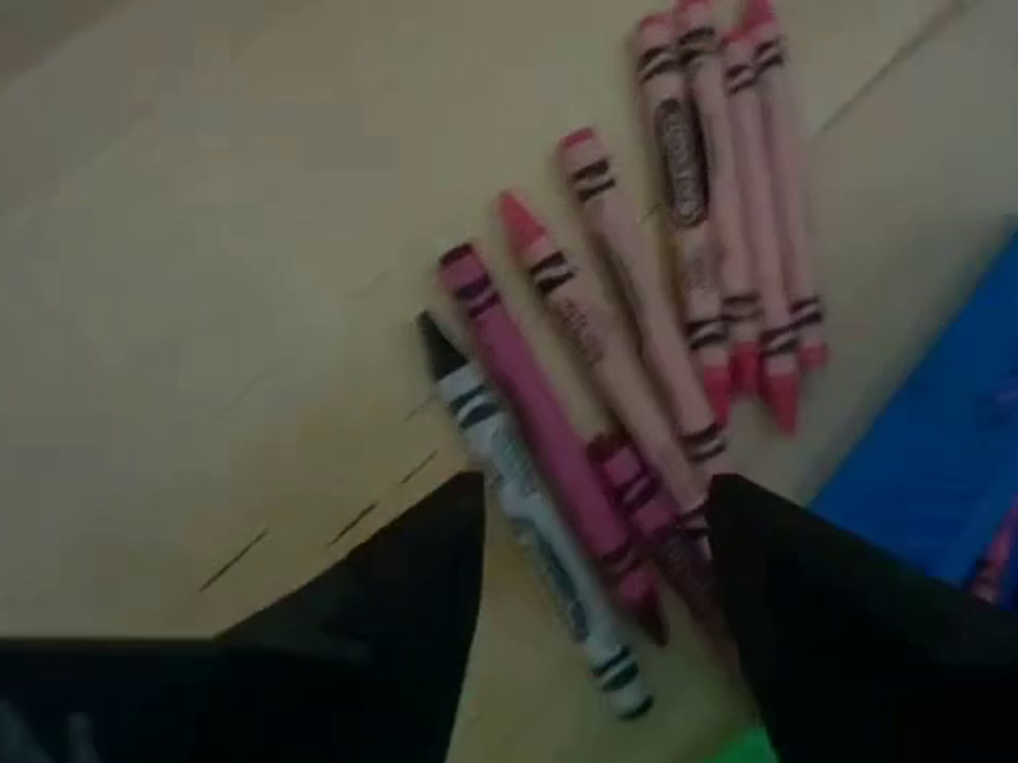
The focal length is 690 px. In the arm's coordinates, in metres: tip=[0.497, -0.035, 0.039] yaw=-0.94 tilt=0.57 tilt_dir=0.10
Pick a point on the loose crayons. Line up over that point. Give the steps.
Loose crayons: at (641, 318)
Going straight down, the gripper lands at: (543, 502)
Error right in the picture ≈ 0.021 m
Error up in the picture ≈ 0.039 m
Picture right, in the arm's axes = (cos(yaw), sin(yaw)) = (cos(-0.94), sin(-0.94)) = (0.590, -0.808)
Picture up, in the arm's axes = (-sin(yaw), cos(yaw)) = (0.808, 0.590)
Move = error right · picture right + error up · picture up = 0.021 · (0.590, -0.808) + 0.039 · (0.808, 0.590) = (0.044, 0.006) m
Target = tip + move = (0.497, -0.035) + (0.044, 0.006) = (0.541, -0.029) m
Length of the move = √(0.044² + 0.006²) = 0.044 m
Lined up to begin with (within 0.02 m)? 0.044 ≥ 0.02, so no
